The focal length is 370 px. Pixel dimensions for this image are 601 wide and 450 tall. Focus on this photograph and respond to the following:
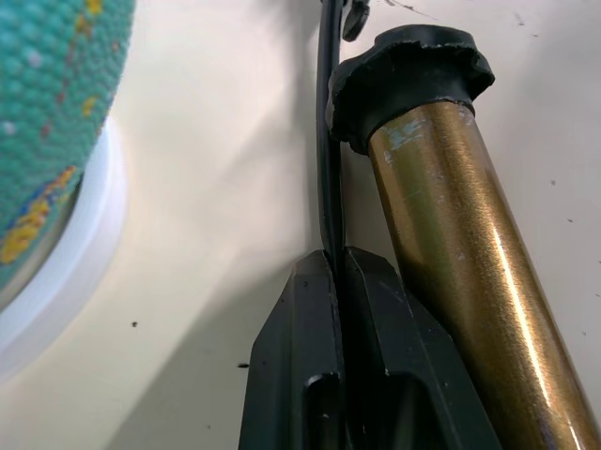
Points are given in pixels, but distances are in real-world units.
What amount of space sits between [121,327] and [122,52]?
0.064 meters

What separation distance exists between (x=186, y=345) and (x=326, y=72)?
84 millimetres

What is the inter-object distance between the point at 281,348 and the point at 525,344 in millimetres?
44

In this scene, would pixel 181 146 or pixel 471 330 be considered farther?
pixel 181 146

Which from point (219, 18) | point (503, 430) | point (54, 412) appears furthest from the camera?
point (219, 18)

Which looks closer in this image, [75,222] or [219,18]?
[75,222]

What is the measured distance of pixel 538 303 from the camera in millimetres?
71

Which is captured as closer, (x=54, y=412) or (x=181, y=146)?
(x=54, y=412)

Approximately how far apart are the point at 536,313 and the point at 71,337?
0.103m

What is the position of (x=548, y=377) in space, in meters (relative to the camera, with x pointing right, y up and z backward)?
(0.043, -0.027, -0.064)

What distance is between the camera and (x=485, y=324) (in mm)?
69

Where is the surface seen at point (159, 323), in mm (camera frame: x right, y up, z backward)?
(-36, -25, -94)

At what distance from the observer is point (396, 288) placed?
0.075 m

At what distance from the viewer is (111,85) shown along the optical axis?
0.226 feet

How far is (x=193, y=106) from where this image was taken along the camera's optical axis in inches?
4.80

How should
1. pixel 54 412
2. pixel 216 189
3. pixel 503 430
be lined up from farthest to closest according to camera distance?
pixel 216 189 → pixel 54 412 → pixel 503 430

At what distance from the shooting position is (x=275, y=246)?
4.04 inches

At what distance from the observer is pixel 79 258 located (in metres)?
0.093

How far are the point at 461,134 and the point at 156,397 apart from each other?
91 mm

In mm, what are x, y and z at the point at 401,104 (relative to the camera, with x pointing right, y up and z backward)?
(22, 26, -83)

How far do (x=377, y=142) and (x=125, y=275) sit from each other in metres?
0.073

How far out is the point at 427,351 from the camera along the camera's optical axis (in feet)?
0.205

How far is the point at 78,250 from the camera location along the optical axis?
92 mm
